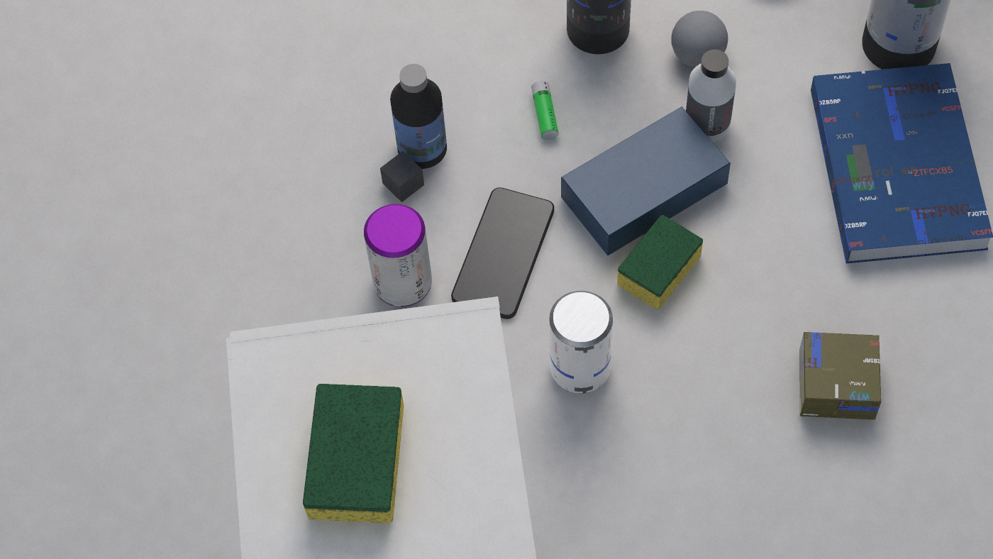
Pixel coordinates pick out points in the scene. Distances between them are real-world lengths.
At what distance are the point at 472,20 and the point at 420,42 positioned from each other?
7.0 centimetres

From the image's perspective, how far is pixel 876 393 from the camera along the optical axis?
1970 millimetres

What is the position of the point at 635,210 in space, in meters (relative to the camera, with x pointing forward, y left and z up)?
(2.086, -0.154, 0.077)

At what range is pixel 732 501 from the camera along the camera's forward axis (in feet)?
6.457

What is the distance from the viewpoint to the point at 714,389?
6.658ft

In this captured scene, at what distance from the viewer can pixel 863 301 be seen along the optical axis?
2.074 metres

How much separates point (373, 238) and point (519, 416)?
0.816ft

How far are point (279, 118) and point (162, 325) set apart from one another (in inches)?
11.65

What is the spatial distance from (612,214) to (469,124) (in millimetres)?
228

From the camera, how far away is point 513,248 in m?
2.111

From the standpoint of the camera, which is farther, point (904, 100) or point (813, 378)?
point (904, 100)

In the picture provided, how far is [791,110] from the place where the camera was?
7.207 ft

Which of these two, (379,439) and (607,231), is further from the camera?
(607,231)

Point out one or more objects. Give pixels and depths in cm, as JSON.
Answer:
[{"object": "bottle", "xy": [712, 94], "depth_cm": 209.7}, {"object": "sponge", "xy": [354, 453], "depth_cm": 144.4}]

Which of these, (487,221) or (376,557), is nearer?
(376,557)

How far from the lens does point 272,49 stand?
2.263m

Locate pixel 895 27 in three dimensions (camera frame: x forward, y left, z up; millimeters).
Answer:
(2143, -456, 289)

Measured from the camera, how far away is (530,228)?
6.965 feet
